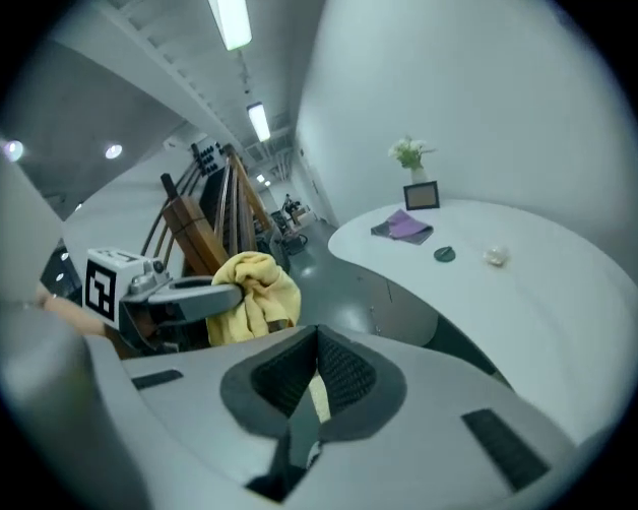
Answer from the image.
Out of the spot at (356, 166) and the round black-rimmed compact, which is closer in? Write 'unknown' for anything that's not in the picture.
unknown
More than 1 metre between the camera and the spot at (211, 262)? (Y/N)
N
